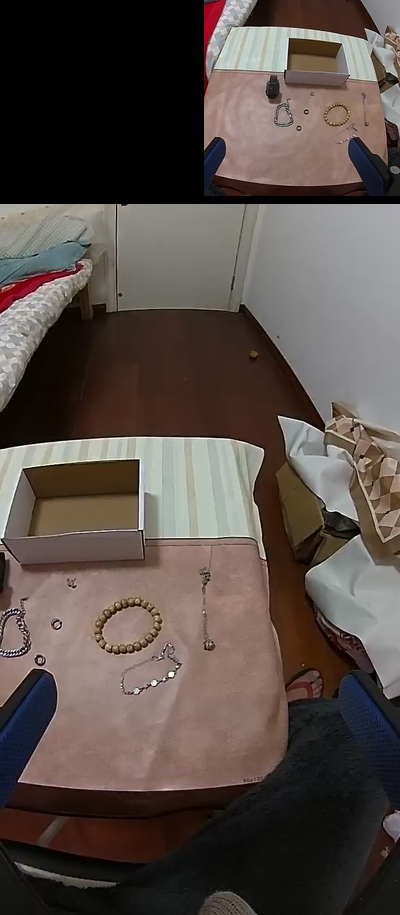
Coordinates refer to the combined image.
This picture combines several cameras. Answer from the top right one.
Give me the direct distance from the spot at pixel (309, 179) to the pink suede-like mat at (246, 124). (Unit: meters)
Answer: 0.222 meters.
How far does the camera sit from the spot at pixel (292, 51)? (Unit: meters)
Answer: 0.481 meters.
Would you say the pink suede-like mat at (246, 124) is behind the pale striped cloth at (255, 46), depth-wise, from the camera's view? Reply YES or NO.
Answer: NO.
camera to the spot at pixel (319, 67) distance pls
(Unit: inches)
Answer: 18.8 inches.
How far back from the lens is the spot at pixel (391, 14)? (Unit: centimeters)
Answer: 95.7 centimeters.
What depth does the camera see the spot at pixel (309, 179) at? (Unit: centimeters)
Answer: 34.6 centimeters.
